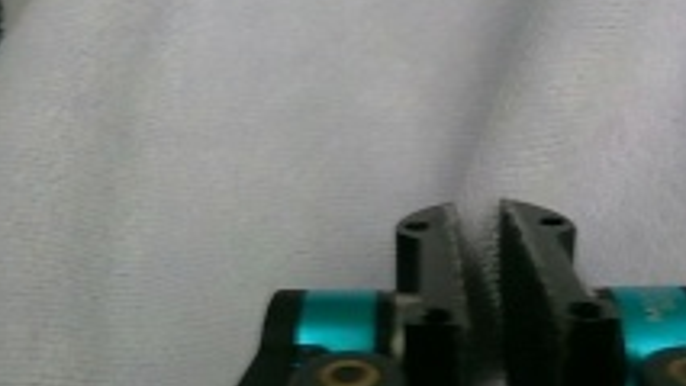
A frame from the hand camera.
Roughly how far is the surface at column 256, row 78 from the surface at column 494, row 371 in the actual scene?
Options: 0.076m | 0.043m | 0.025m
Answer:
0.076m
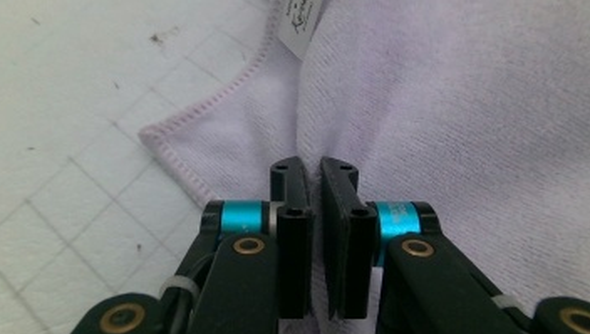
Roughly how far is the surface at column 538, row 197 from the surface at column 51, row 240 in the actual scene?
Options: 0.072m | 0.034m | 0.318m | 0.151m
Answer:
0.151m
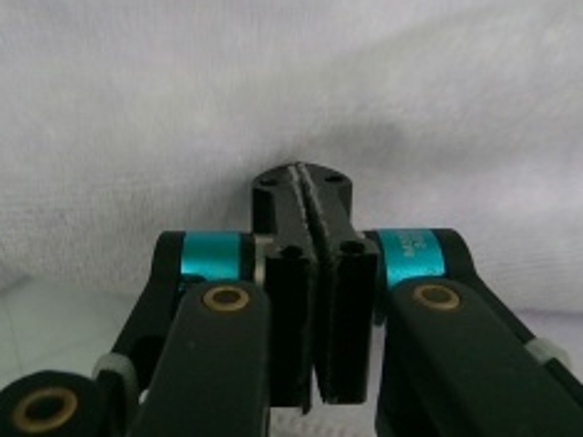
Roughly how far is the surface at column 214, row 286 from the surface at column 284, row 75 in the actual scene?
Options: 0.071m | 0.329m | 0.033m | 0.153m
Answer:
0.071m
